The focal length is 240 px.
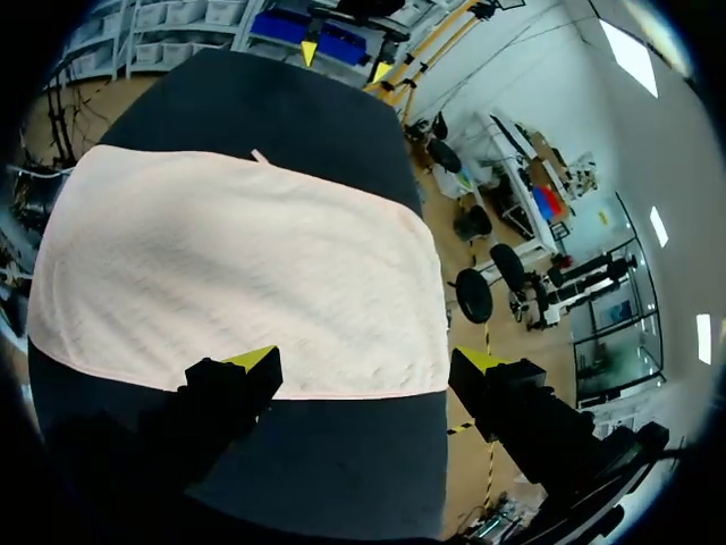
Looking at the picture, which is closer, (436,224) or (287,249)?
(287,249)

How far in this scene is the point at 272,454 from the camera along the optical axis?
0.20 metres

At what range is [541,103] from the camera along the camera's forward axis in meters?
1.48

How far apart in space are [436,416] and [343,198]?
1.294 ft

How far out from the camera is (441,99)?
172.9 cm

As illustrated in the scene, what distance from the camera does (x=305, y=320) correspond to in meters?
0.28

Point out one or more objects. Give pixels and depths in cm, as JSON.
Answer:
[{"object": "towel", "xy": [238, 273], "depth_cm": 25.9}]

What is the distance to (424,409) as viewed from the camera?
319mm

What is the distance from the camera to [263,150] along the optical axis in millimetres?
344

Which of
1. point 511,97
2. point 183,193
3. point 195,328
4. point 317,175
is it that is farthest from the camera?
point 511,97

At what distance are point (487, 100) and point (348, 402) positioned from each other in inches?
99.32

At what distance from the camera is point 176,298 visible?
0.20m

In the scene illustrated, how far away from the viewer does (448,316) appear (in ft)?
4.45

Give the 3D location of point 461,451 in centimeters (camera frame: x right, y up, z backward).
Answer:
(58.5, -114.6, -110.6)

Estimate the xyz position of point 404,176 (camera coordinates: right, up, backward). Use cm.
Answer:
(8.0, 21.0, -50.6)

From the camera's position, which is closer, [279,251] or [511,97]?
[279,251]

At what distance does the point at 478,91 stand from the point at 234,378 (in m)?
2.49

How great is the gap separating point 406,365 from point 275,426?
20.4 cm
